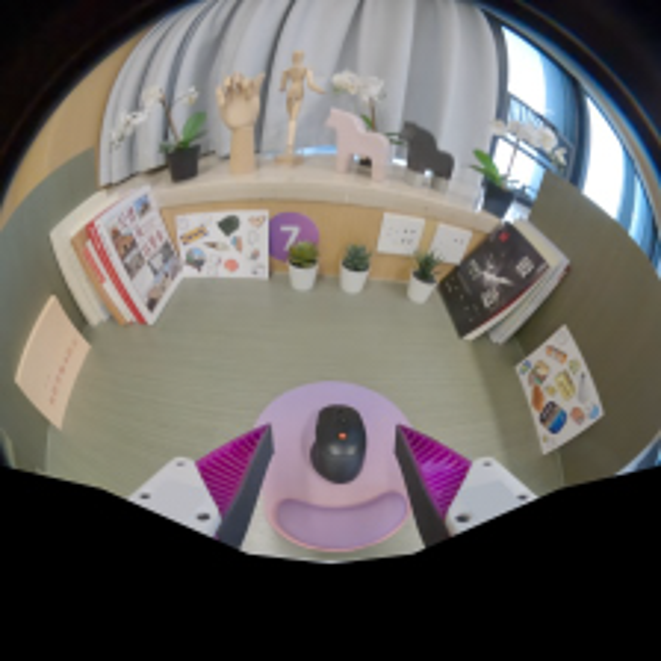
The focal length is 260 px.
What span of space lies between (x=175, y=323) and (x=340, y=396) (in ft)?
1.12

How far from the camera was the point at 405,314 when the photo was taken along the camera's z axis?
51.9cm

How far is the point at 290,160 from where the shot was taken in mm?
514

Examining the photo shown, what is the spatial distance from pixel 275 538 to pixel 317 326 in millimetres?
358

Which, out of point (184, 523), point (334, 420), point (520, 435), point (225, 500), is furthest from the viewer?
point (520, 435)

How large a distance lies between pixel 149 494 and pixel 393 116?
0.89m

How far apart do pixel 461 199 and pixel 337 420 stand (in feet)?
1.86

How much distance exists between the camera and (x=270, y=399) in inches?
14.25

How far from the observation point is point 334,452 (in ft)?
0.89

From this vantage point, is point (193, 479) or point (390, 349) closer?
point (193, 479)

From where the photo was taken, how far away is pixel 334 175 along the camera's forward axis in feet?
1.54

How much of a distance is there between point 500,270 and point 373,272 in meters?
0.29

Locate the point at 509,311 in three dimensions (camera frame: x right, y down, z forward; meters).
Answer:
(0.345, -0.036, 0.413)

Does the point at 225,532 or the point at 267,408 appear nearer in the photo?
the point at 225,532

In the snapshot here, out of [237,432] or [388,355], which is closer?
[237,432]

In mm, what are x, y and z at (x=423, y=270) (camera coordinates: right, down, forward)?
(194, -125, 510)

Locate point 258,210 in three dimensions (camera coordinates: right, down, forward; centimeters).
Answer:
(-14.3, -23.3, 45.6)

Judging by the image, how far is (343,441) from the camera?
0.918 feet

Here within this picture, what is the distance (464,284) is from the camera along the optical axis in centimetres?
51.5

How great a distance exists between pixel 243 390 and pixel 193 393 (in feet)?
0.27

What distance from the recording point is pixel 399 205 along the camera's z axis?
1.481 ft

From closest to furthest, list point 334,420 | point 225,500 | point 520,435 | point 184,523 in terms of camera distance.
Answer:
1. point 184,523
2. point 225,500
3. point 334,420
4. point 520,435

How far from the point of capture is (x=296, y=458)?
301 millimetres
